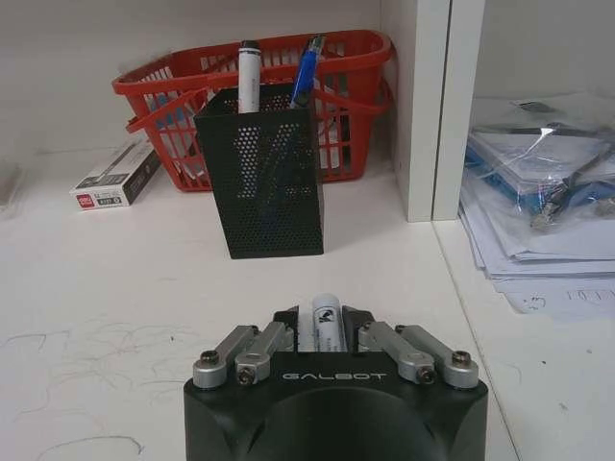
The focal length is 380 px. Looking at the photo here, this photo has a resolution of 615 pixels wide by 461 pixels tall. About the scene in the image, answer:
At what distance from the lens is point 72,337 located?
0.239 metres

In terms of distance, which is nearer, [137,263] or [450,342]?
[450,342]

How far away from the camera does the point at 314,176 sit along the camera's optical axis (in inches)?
9.64

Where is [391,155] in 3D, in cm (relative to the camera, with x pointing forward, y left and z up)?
(38.7, -9.2, 8.2)

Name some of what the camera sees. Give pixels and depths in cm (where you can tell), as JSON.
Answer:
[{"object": "white pen", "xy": [327, 323]}, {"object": "white marker", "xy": [250, 75], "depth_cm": 25.8}, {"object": "black mesh pen holder", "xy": [271, 183]}, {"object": "blue pen", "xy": [305, 71], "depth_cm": 25.2}]

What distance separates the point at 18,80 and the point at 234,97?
1.323ft

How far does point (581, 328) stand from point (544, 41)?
1.212 ft

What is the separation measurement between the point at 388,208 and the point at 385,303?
0.368 ft

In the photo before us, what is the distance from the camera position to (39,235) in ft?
1.159

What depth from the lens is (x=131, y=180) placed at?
0.390m

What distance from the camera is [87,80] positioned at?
489 millimetres

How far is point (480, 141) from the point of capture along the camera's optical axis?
0.302 m

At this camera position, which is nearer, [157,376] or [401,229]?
[157,376]

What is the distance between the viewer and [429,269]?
251 mm

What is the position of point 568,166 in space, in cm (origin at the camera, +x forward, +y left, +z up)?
(26.1, -18.7, 4.8)

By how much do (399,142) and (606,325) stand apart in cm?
19.6

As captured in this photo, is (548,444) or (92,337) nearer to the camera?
(548,444)

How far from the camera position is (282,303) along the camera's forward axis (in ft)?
0.791
